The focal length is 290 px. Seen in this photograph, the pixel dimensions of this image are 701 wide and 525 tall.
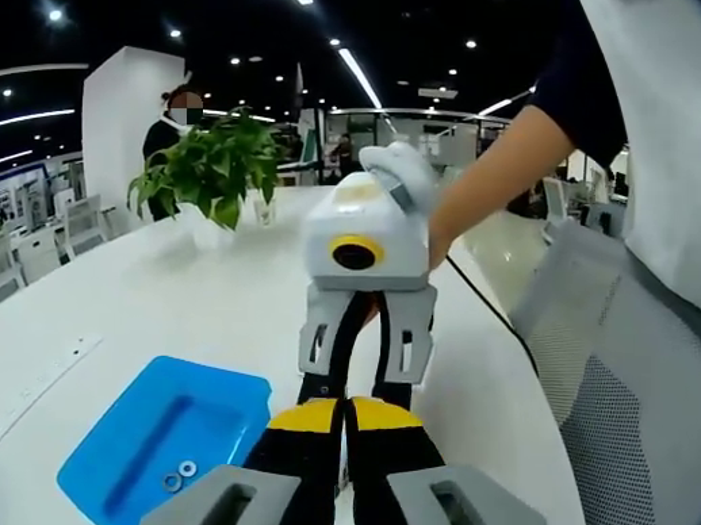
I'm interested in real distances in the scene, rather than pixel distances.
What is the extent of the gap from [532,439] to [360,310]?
0.638 ft

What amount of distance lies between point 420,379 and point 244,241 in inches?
25.42

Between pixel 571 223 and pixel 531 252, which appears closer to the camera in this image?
pixel 571 223

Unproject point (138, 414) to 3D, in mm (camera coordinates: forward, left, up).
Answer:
(166, 179, -128)

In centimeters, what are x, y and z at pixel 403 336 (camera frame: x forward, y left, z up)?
(16.8, -3.3, -4.5)

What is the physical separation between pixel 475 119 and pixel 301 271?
615.1cm

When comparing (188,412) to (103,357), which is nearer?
(188,412)

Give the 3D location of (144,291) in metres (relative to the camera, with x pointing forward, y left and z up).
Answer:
(0.435, 0.388, -0.052)

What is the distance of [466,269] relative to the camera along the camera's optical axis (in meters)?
0.518

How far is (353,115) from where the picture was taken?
16.727ft

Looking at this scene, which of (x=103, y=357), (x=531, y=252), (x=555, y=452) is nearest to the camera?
(x=555, y=452)

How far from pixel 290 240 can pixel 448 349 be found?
1.629 ft

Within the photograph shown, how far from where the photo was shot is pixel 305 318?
375 millimetres

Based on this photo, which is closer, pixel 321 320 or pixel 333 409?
pixel 333 409

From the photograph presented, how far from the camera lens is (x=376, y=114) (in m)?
5.117

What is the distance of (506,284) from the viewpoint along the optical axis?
2.259 meters

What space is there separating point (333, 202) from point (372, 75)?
5.322m

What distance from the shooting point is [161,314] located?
370 millimetres

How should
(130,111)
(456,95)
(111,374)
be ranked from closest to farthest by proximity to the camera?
(111,374) → (130,111) → (456,95)

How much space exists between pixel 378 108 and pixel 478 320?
18.672 feet

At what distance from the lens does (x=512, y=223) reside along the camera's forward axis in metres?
4.170

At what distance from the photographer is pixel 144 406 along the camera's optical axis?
175mm

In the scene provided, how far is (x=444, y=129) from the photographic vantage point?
17.156ft
